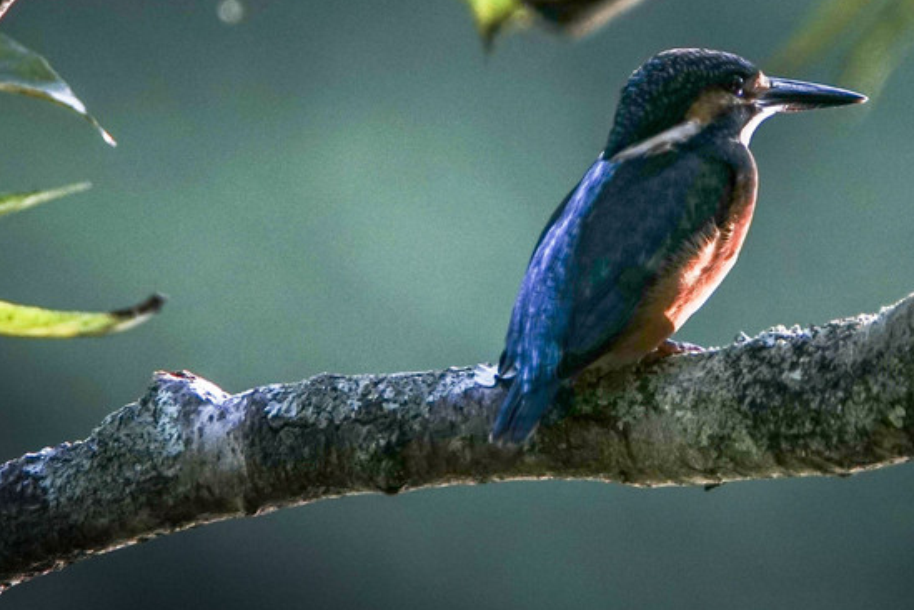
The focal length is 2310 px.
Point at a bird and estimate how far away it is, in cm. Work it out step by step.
Location: (643, 227)
Edges: (496, 440), (755, 67)
Span in pixels = sqrt((755 - 496)**2 + (440 - 67)**2) = 454 px
Actual span ~ 12.5 cm
Distance from the camera = focal length * actual span / span in pixels = 2310 * 12.5 / 454 = 63.6 cm
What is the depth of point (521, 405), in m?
0.513
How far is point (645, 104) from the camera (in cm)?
72.8
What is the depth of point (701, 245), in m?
0.634
